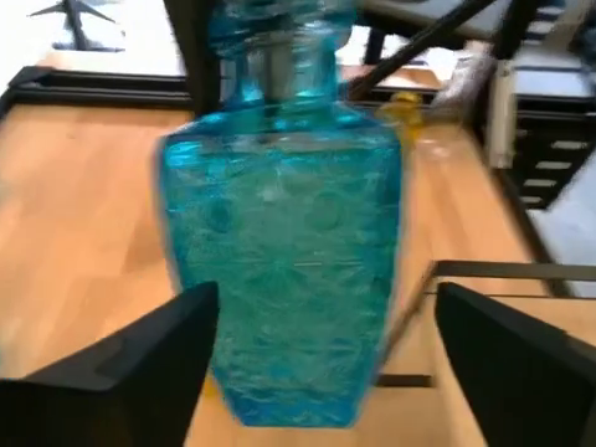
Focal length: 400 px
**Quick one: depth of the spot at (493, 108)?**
about 59.8 cm

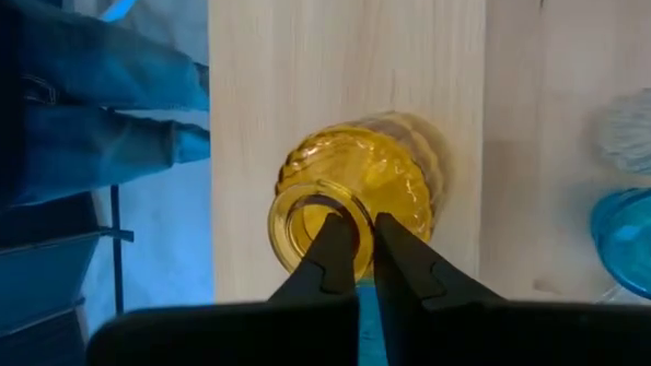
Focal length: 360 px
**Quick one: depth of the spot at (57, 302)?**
about 203.0 cm

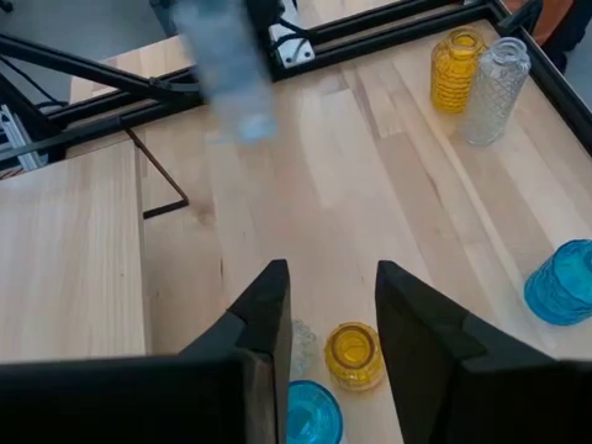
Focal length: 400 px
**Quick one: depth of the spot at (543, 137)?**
about 51.7 cm

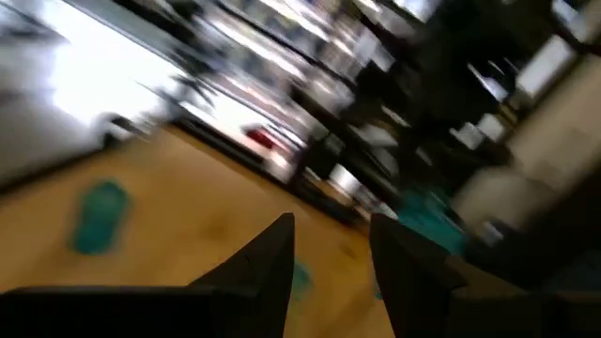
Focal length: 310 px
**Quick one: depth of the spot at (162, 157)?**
about 67.2 cm

